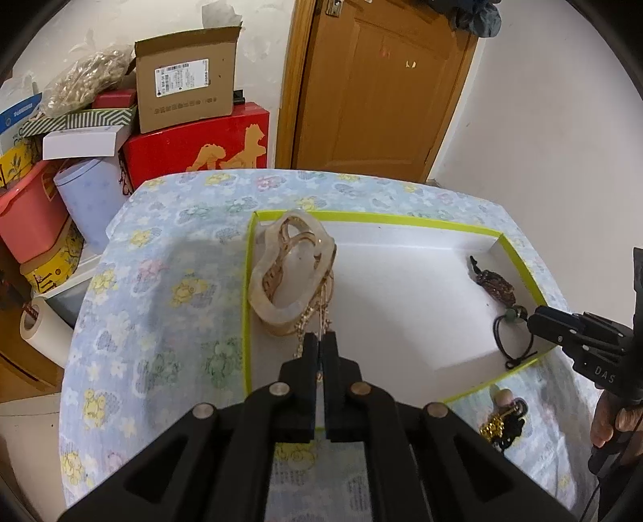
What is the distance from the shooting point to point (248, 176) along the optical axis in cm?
26.9

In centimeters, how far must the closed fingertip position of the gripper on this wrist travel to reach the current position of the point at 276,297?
5.4

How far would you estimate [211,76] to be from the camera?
401 mm

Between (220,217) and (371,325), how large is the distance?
168 mm

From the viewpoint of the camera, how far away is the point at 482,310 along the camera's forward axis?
0.19 meters

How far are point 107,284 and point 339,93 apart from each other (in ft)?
2.87

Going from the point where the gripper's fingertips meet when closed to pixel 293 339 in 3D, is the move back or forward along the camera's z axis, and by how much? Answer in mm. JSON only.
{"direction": "forward", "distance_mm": 21}

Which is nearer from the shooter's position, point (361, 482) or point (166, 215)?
point (361, 482)

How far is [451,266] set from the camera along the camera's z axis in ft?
0.73

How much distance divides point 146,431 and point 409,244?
26.3cm

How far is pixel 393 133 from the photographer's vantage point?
0.94 metres

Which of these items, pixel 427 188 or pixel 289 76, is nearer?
pixel 427 188

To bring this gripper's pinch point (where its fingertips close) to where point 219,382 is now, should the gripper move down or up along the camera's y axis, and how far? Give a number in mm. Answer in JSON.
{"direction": "down", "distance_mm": 29}

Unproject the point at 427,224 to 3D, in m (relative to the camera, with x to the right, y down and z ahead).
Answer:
(0.104, -0.049, 0.216)

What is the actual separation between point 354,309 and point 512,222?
382 millimetres

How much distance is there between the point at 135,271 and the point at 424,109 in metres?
1.23

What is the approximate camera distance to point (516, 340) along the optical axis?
0.18m

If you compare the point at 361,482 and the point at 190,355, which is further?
the point at 190,355

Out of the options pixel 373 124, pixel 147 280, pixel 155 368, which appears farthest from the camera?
pixel 373 124

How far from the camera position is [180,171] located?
0.54 m

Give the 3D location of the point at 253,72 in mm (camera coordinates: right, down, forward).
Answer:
(-197, -620, 546)

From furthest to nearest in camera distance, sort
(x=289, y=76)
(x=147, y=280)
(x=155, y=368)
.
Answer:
(x=289, y=76) → (x=147, y=280) → (x=155, y=368)

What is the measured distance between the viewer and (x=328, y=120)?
2.515 feet

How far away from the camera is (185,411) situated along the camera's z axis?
11.3cm

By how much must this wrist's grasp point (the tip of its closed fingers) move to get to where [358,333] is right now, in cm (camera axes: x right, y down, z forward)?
(2.8, 0.5, 3.5)

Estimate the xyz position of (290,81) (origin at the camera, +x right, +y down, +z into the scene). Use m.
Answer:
(-0.088, -0.622, 0.606)

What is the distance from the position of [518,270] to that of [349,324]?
0.702 feet
